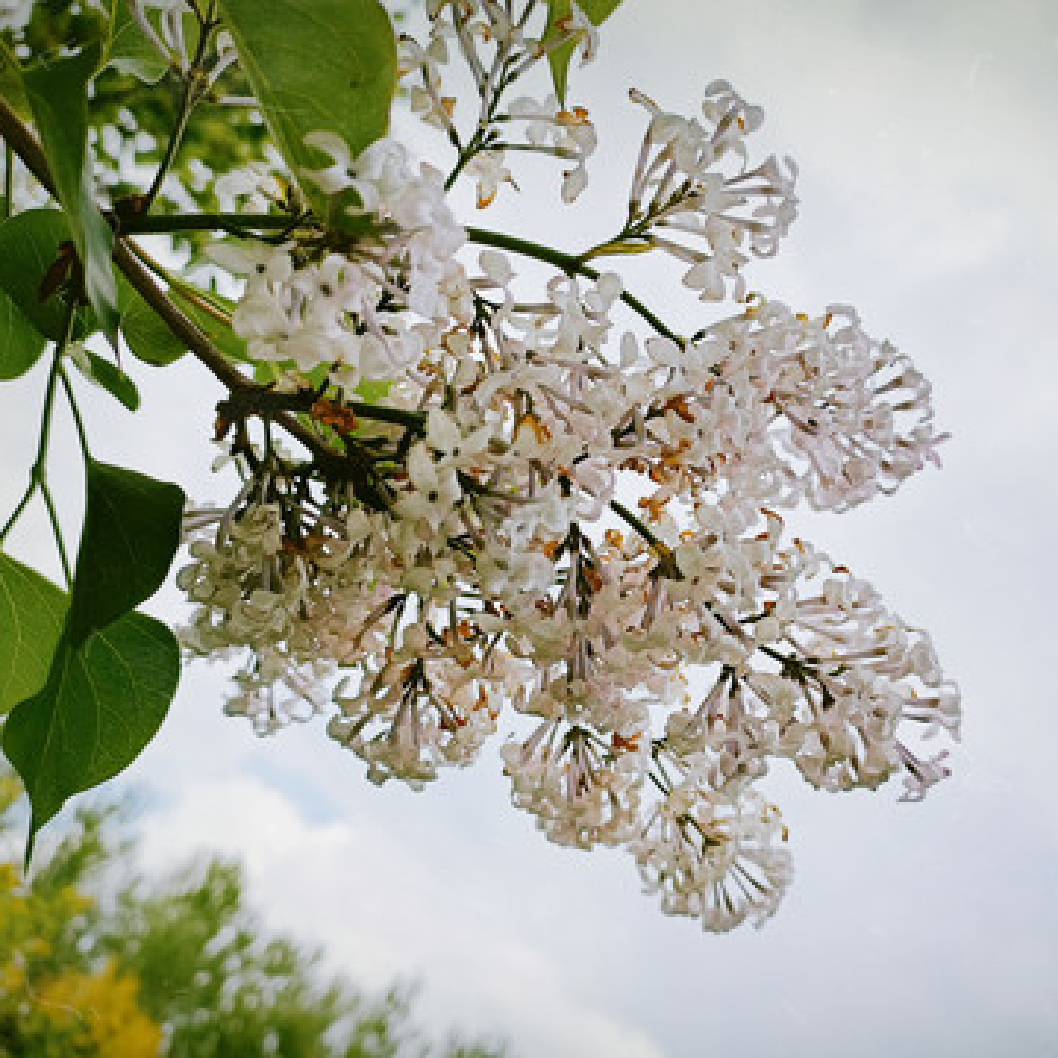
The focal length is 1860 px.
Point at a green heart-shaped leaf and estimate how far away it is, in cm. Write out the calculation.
Pixel: (92, 712)
Edge pixels: (24, 856), (163, 624)
Size in the image = √((163 - 24)² + (856 - 624)²) = 270 px
Actual size ≈ 7.3 cm
Depth = focal length × actual size / size in the image = 1860 × 7.3 / 270 = 50.3 cm
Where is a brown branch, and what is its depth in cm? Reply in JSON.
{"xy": [121, 245], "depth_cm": 44.4}
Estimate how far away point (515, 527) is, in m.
0.413
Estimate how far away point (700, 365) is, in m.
0.432
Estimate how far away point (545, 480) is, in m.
0.421
